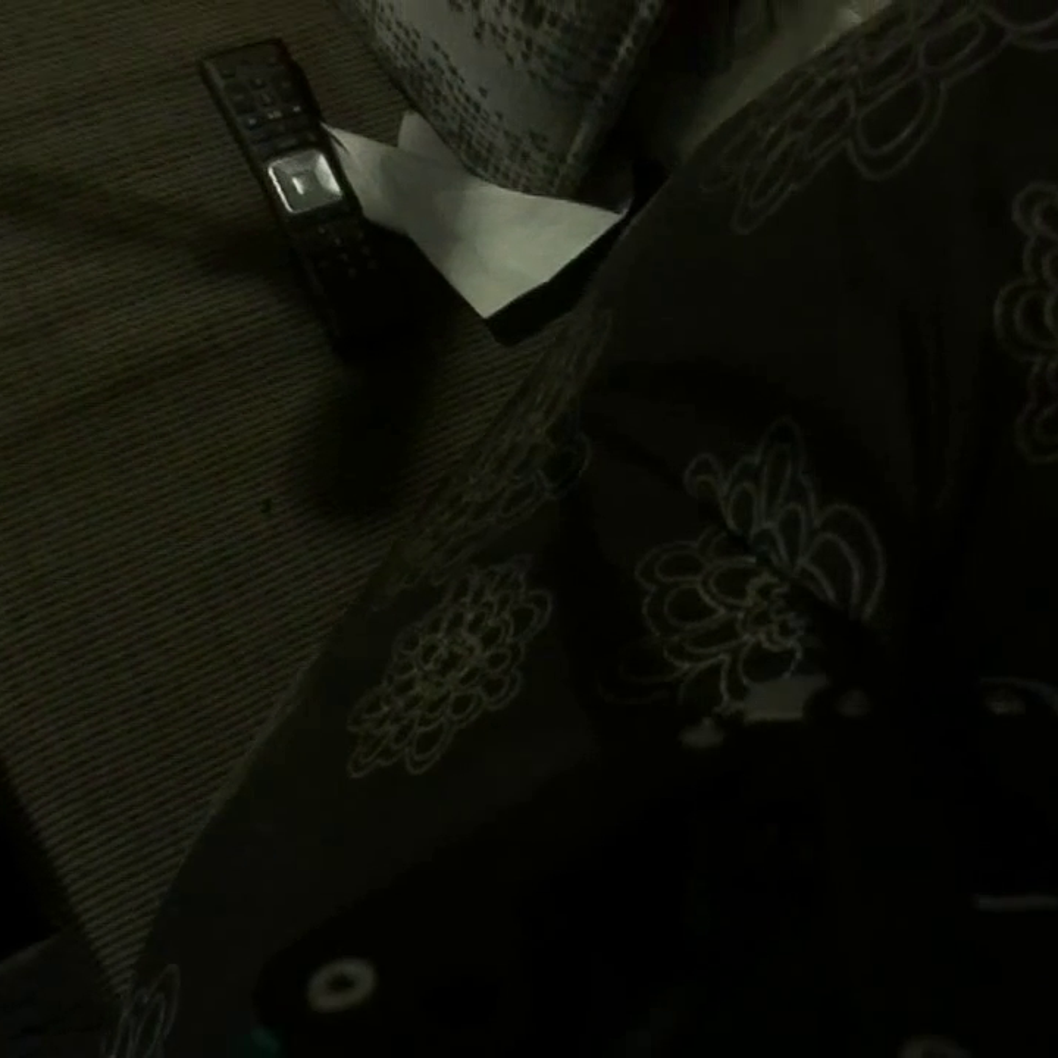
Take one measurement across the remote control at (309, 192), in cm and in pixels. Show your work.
True size ≈ 4.4 cm
Opposite edges: (274, 210), (343, 176)
Apparent size = √((343 - 274)² + (210 - 176)²) = 77 px
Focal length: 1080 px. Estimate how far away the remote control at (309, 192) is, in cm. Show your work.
Distance = focal length × true size / apparent size = 1080 × 4.4 / 77 = 61.7 cm
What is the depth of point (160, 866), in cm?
55.2
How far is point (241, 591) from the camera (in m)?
0.585
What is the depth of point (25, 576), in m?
0.567
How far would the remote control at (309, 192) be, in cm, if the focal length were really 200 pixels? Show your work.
Distance = focal length × true size / apparent size = 200 × 4.4 / 77 = 11.4 cm
